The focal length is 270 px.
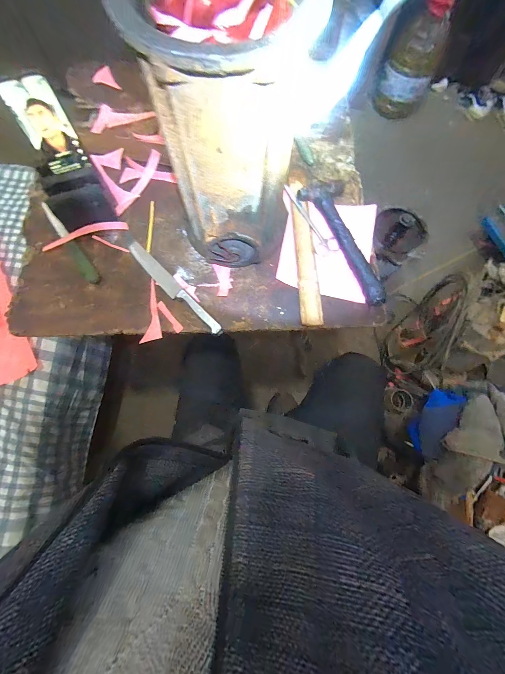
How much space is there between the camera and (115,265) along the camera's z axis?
546mm

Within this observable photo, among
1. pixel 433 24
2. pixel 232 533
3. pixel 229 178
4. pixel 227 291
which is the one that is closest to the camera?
pixel 232 533

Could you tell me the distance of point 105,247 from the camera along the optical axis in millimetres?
551

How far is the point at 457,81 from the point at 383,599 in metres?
2.406

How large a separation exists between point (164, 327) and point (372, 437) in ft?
1.624

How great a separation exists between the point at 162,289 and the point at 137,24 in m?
0.356

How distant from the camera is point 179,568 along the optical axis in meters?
0.205

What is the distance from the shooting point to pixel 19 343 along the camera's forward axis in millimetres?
692

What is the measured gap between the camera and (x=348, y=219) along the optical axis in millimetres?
580

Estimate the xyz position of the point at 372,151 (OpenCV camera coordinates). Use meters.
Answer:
(0.647, -0.993, 1.459)

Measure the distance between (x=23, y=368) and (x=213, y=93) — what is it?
757mm

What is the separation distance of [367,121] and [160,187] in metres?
1.564

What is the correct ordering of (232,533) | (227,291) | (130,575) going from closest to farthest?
(232,533) < (130,575) < (227,291)

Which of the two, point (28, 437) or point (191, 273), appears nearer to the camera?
point (191, 273)

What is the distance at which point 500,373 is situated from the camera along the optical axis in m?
1.000

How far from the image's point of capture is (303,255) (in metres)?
0.548

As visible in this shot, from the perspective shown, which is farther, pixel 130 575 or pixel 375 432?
pixel 375 432

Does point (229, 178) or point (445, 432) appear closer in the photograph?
point (229, 178)

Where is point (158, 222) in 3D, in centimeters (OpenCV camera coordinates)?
(-20.1, -24.6, 58.3)

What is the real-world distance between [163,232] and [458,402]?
82.9cm

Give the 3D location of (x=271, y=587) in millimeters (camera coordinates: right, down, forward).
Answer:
(10, 132, 143)

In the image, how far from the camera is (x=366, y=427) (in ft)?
1.945

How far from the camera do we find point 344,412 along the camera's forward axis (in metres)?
0.608
